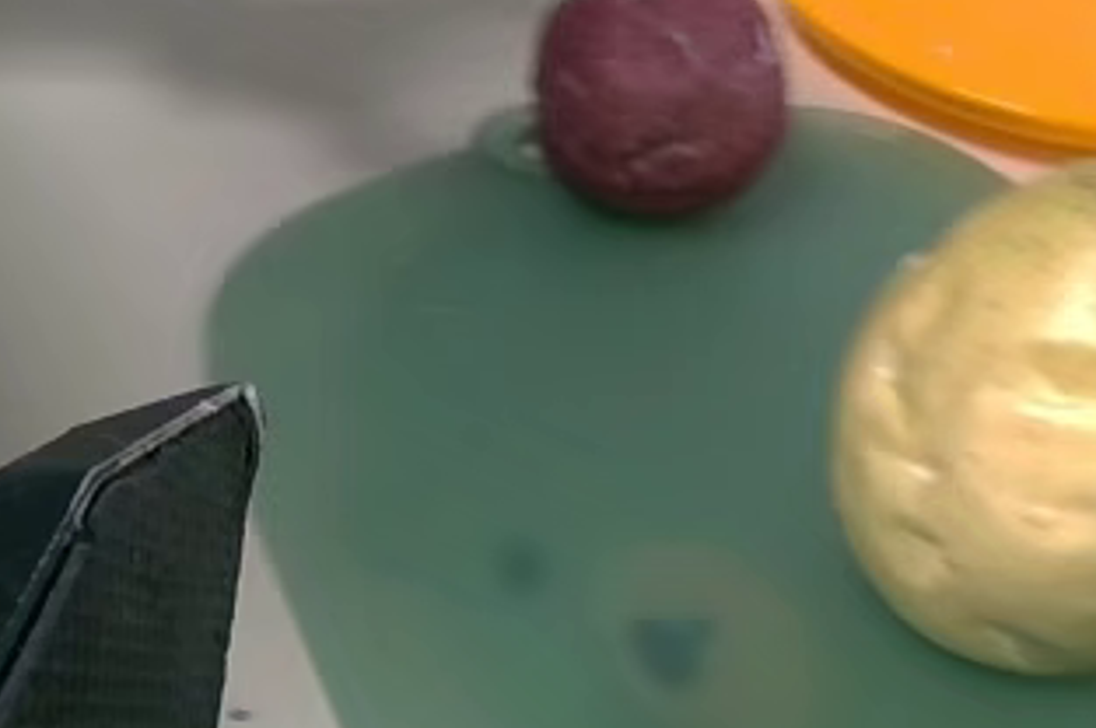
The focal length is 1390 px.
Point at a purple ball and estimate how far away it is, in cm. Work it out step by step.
Position in the image: (660, 61)
Opposite edges: (537, 92), (782, 92)
Size in pixels = 782 - 537 = 245 px
Actual size ≈ 5.4 cm
Depth = focal length * actual size / size in pixels = 1390 * 5.4 / 245 = 30.6 cm
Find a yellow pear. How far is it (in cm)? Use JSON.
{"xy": [1031, 481], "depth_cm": 19.5}
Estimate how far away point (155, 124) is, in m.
0.353
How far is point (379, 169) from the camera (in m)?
0.344
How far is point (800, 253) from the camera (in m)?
0.326
